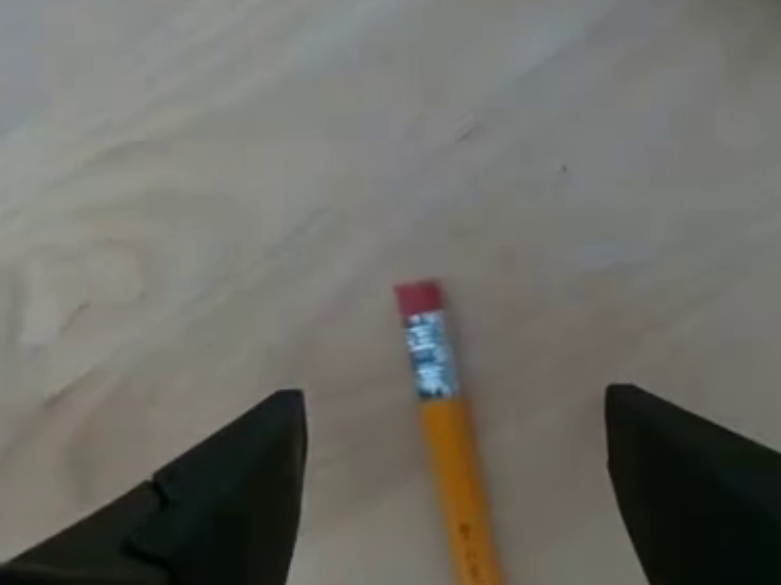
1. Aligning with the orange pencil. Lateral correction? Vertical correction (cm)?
Left by 0.0 cm and down by 0.2 cm
